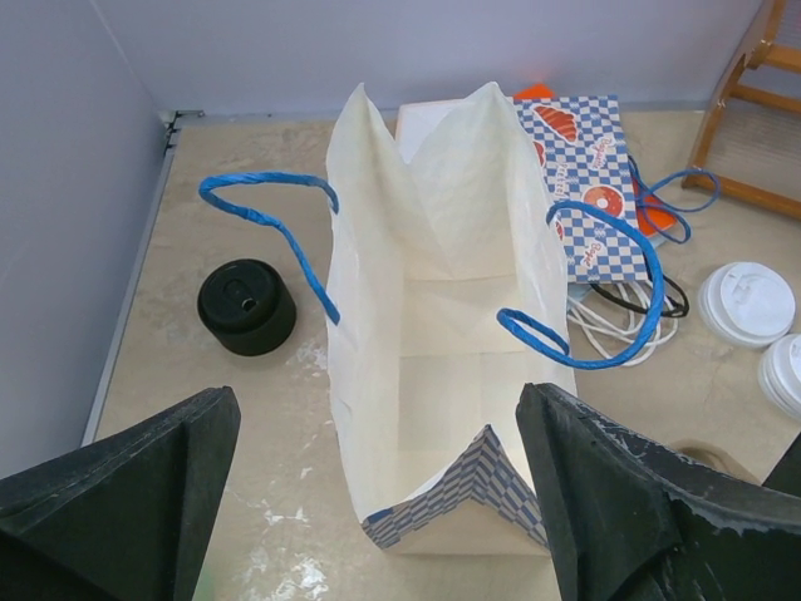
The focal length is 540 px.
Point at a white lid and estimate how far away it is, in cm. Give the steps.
Pixel: (755, 290)
Opposite edges: (720, 287), (794, 312)
Span in pixels = √((794 - 720)² + (312 - 287)²) = 78 px
Actual span ≈ 7.7 cm
Depth = focal length × actual span / span in pixels = 540 × 7.7 / 78 = 53.3 cm
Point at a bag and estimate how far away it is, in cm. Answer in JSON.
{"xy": [447, 252], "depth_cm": 47.7}
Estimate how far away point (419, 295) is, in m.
0.594
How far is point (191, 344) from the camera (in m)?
0.581
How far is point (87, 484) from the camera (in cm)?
8.0
